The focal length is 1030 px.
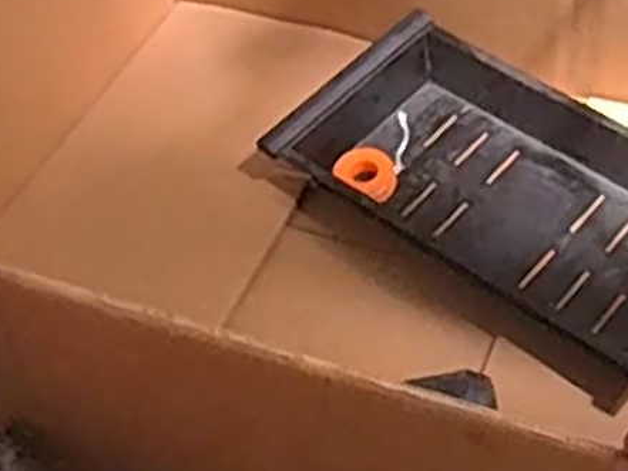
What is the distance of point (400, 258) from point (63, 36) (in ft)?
1.165

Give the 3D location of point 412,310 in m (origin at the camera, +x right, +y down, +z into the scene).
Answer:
(0.080, 0.060, 0.830)

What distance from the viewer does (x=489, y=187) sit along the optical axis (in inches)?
34.89

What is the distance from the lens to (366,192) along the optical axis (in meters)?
0.896

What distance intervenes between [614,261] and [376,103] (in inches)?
10.76

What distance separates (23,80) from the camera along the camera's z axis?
0.938 meters

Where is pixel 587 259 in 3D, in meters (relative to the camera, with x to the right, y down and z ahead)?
(0.224, 0.020, 0.822)

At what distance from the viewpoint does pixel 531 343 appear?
0.789 meters

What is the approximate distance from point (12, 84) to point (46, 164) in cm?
7.9

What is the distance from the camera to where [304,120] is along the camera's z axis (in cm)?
89.4

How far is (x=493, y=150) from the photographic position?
0.911 metres

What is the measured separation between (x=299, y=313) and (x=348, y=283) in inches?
1.82

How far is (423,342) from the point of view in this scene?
31.90 inches

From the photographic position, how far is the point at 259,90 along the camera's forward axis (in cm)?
100.8

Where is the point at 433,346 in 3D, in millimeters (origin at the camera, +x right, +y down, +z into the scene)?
(95, 87, 806)

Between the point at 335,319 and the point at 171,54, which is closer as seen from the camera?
the point at 335,319

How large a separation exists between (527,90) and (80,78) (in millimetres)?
400

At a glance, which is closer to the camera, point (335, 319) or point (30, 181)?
point (335, 319)

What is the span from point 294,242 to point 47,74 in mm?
264

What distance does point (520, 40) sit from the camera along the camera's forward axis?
913mm
